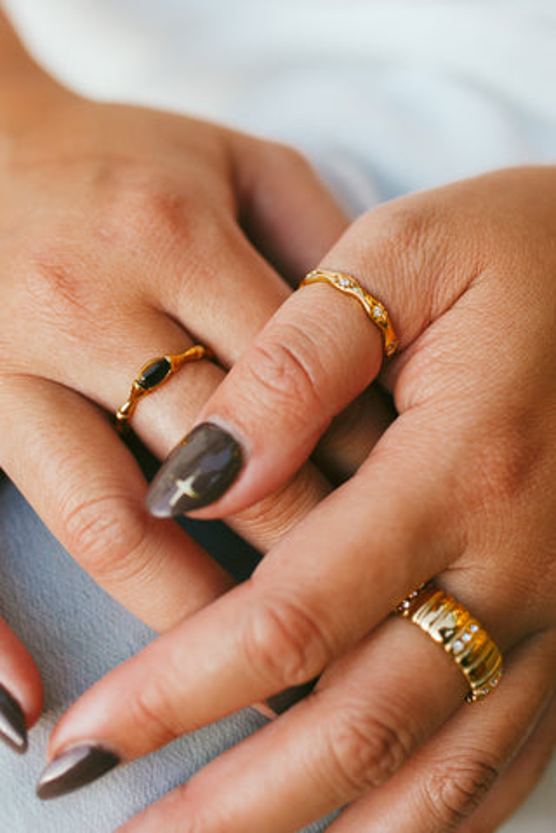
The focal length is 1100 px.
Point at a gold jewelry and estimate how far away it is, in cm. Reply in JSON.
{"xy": [456, 637], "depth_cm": 17.6}
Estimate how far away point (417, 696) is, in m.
0.173
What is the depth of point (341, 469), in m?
0.198
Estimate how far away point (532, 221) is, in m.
0.203
